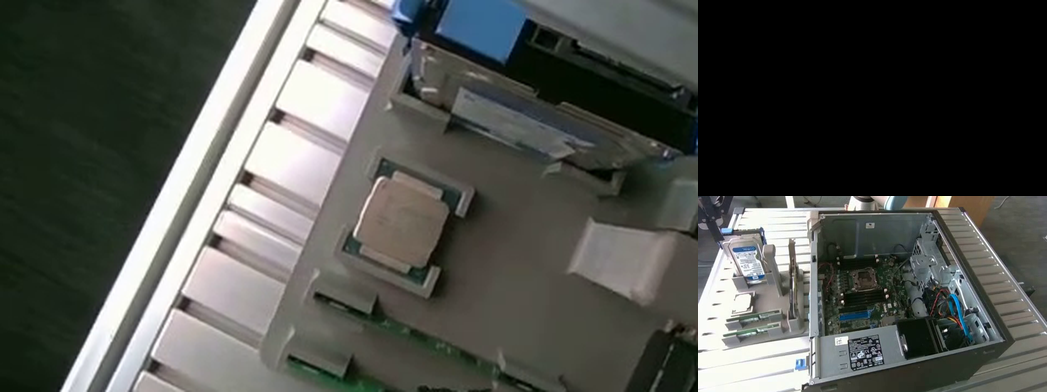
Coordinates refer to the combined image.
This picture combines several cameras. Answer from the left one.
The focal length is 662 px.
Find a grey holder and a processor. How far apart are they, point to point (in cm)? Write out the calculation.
Grey holder: at (535, 295), depth ≈ 36.7 cm
Processor: at (400, 223), depth ≈ 35.5 cm
Gap across the image ≈ 8.5 cm
Depth gap = 36.7 - 35.5 = 1.2 cm
Straight-line distance = √(gap across the image² + depth gap²) = √(8.5² + 1.2²) = 8.6 cm
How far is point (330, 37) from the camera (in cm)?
38.2
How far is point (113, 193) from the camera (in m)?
1.219
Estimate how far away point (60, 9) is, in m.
1.248
